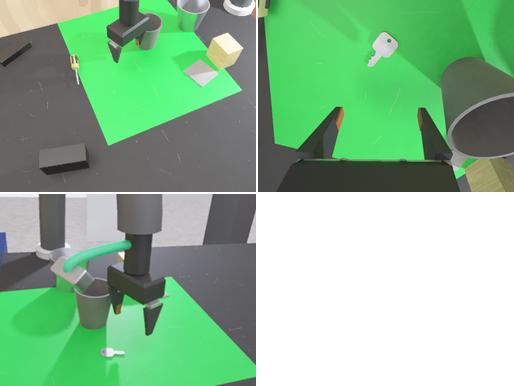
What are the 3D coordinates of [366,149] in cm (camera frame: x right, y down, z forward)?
(-3.3, 9.1, 26.4)

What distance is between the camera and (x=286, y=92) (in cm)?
19.7

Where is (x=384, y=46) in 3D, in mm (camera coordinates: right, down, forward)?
(-1, -48, 148)

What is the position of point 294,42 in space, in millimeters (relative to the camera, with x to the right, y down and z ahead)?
(-90, -53, 156)

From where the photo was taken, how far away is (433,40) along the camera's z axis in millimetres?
144

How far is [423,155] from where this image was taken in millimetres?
267

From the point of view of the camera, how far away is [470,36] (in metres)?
0.140

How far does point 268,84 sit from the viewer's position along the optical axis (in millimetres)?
191

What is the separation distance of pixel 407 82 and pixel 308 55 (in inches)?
4.32

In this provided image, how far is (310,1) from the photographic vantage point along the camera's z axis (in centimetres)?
13.3

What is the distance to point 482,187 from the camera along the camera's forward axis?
237mm

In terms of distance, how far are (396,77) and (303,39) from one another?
10.1cm

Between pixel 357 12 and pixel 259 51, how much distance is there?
4.50 inches

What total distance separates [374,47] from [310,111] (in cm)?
13.2

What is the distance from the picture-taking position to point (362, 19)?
0.138 meters

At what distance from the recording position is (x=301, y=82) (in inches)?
7.33
